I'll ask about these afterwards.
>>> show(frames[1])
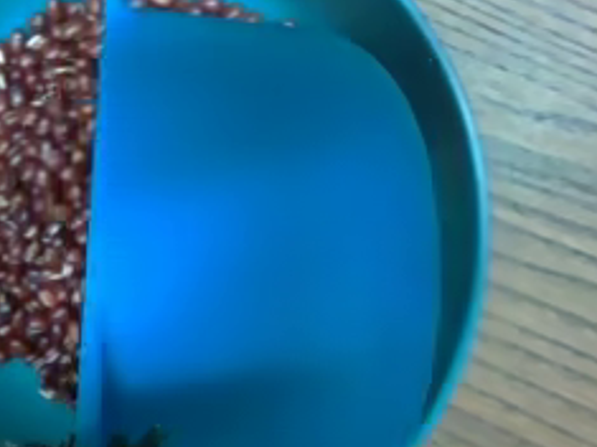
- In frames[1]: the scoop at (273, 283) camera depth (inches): 4.2
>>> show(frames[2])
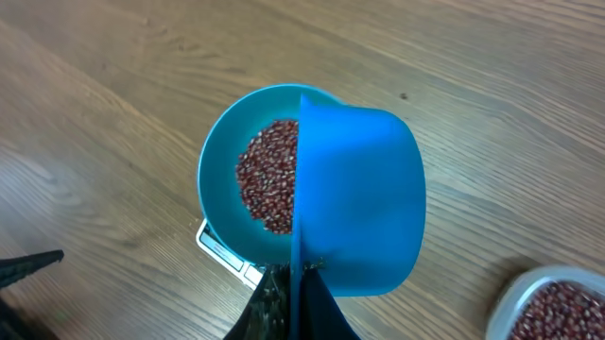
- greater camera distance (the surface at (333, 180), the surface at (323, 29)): surface at (323, 29)
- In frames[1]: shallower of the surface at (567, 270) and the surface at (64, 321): surface at (64, 321)
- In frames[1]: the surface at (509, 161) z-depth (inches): 11.0
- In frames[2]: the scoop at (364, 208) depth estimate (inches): 4.1
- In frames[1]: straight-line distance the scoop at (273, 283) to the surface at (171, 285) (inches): 0.5
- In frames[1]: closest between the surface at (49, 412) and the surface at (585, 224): surface at (49, 412)
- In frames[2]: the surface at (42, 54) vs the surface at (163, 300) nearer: surface at (163, 300)
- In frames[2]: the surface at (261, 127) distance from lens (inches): 13.1
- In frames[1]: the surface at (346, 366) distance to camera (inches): 4.4
